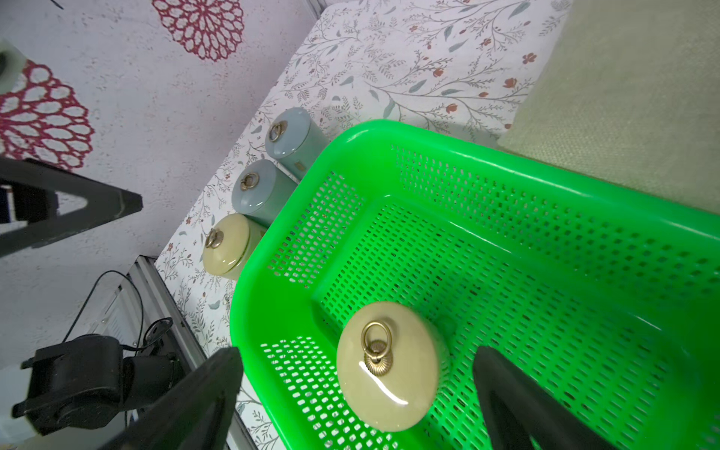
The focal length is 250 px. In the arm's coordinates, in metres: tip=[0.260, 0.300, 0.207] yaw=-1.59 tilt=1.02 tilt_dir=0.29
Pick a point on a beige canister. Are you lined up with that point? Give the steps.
Beige canister: at (393, 358)
Where the gripper would land if lowered straight down: (423, 364)
Error right in the picture ~ -0.019 m
Error up in the picture ~ 0.004 m
Picture right, in the arm's axes = (cos(yaw), sin(yaw)) = (cos(-1.59), sin(-1.59)) = (-0.019, -1.000)
Picture up, in the arm's axes = (-sin(yaw), cos(yaw)) = (1.000, -0.019)
Move = error right * picture right + error up * picture up = -0.019 * (-0.019, -1.000) + 0.004 * (1.000, -0.019) = (0.004, 0.019) m
Goal = tip + move = (0.260, 0.300) + (0.004, 0.019) = (0.264, 0.319) m
Distance to move = sqrt(0.004**2 + 0.019**2) = 0.019 m
Lined up (within 0.02 m)? 0.019 < 0.02, so yes
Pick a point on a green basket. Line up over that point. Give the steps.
Green basket: at (548, 264)
Where the gripper would land if lowered straight down: (423, 364)
Error right in the picture ~ 0.108 m
Error up in the picture ~ 0.079 m
Picture right, in the arm's axes = (cos(yaw), sin(yaw)) = (cos(-1.59), sin(-1.59)) = (-0.019, -1.000)
Picture up, in the arm's axes = (-sin(yaw), cos(yaw)) = (1.000, -0.019)
Move = error right * picture right + error up * picture up = 0.108 * (-0.019, -1.000) + 0.079 * (1.000, -0.019) = (0.077, -0.110) m
Goal = tip + move = (0.260, 0.300) + (0.077, -0.110) = (0.337, 0.190) m
Distance to move = sqrt(0.077**2 + (-0.110)**2) = 0.134 m
Lined up before moving (within 0.02 m)? 0.134 >= 0.02, so no
